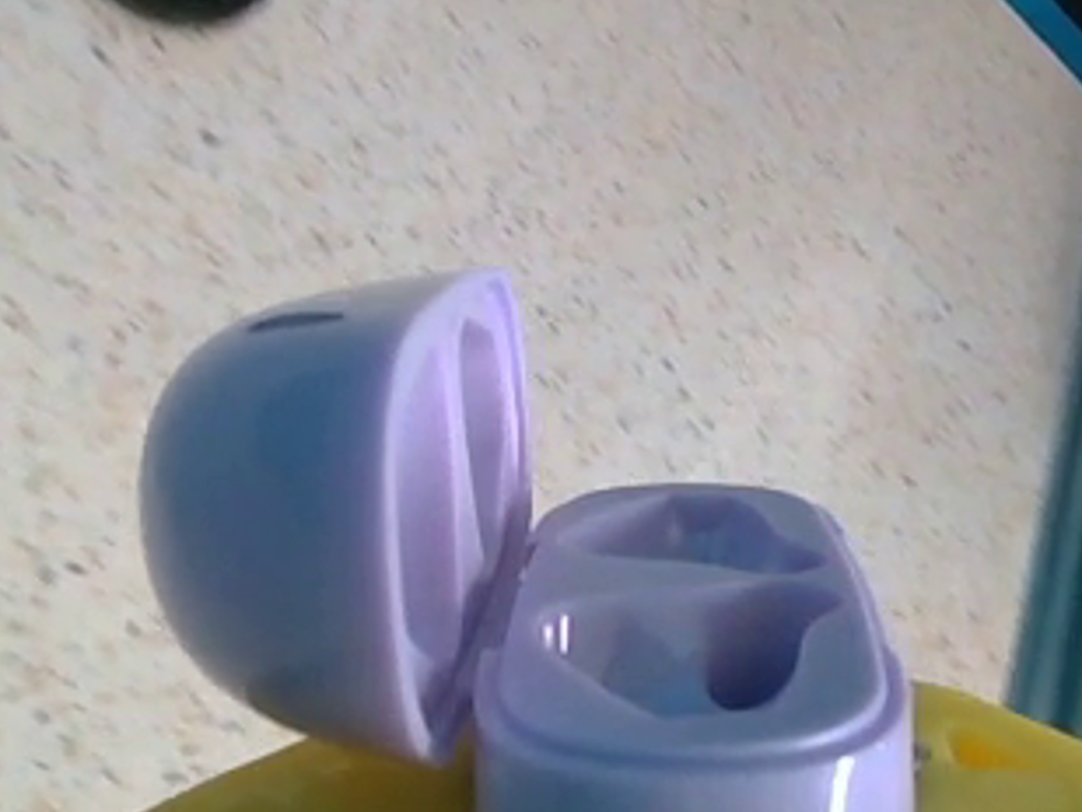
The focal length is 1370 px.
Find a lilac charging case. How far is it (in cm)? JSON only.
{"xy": [667, 666], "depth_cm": 7.0}
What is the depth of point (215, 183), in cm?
33.2
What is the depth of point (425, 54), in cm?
39.8
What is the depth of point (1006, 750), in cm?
7.6
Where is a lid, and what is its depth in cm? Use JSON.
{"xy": [341, 442], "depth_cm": 6.0}
